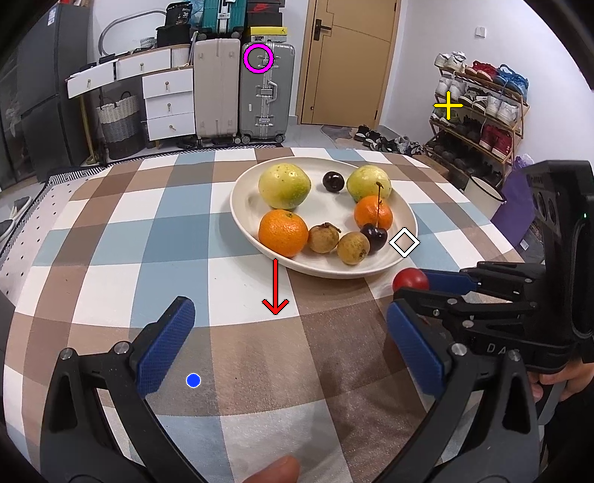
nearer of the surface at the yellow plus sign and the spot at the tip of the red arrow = The spot at the tip of the red arrow.
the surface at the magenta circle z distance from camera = 107.0 centimeters.
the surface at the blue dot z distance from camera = 11.7 centimeters.
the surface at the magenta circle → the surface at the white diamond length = 144.9 centimeters.
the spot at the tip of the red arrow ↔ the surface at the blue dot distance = 7.8 centimeters.
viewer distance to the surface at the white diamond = 21.6 centimeters.
